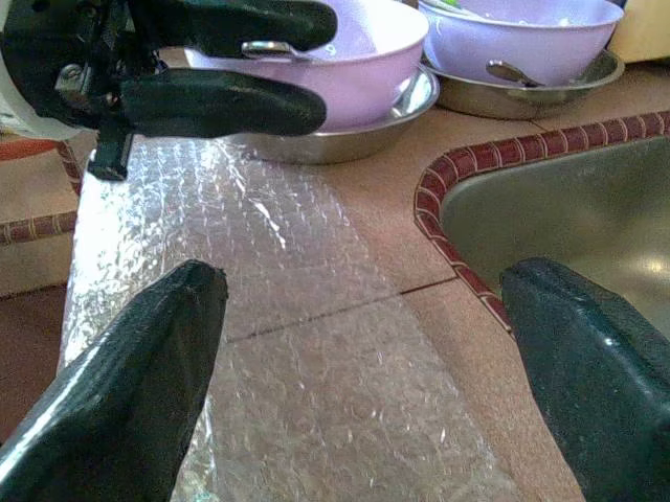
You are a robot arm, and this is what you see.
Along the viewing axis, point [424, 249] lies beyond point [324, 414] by 6.6cm.
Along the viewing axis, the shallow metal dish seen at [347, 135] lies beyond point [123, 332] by 16.0cm.
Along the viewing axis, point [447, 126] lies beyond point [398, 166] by 4.6cm.
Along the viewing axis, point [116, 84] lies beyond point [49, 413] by 9.5cm.
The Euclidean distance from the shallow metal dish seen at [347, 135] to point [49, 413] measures 19.5cm.
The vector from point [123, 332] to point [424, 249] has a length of 15.2cm.
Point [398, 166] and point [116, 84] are 15.6cm apart.
